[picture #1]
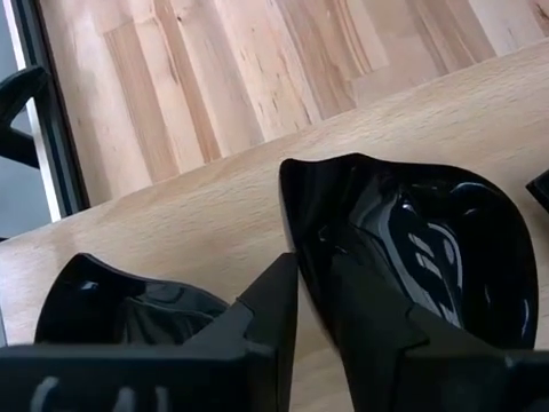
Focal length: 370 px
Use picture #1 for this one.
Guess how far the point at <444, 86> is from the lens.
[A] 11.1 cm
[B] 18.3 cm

B

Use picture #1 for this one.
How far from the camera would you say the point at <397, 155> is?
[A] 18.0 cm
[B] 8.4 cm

A

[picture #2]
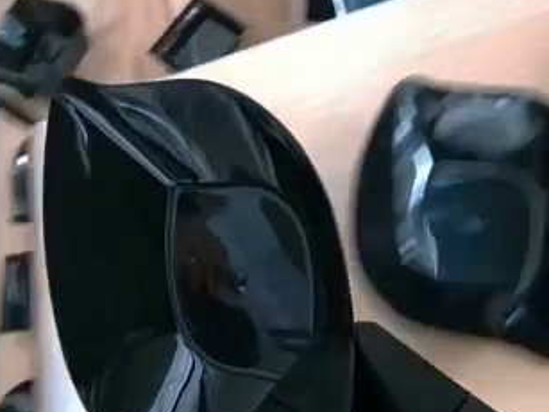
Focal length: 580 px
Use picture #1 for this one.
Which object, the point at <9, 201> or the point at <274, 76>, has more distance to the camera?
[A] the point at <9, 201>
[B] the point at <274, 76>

A

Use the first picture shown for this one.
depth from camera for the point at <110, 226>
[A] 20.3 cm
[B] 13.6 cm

A

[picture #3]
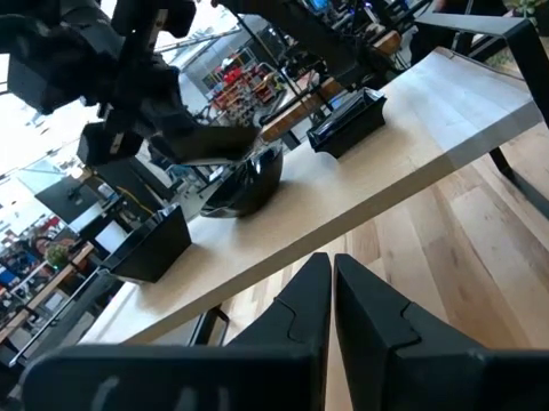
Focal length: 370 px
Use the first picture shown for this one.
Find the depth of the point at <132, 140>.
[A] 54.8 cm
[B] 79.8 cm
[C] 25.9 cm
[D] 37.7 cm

D

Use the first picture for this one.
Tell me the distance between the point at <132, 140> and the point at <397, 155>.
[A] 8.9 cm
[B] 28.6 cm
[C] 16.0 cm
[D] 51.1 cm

B

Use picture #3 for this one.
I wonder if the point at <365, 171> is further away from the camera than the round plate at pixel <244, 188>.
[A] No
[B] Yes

A

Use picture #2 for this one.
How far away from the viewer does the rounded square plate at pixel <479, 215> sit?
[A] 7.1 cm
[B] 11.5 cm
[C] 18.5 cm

C

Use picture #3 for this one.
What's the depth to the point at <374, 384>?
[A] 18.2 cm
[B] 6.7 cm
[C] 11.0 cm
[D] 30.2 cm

B

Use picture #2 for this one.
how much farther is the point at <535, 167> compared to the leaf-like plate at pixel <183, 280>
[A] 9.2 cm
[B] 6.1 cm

B

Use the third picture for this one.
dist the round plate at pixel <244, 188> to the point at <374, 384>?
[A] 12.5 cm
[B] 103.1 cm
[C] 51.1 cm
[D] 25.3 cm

D

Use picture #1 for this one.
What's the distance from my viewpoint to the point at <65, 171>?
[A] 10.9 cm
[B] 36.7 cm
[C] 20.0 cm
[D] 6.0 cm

B

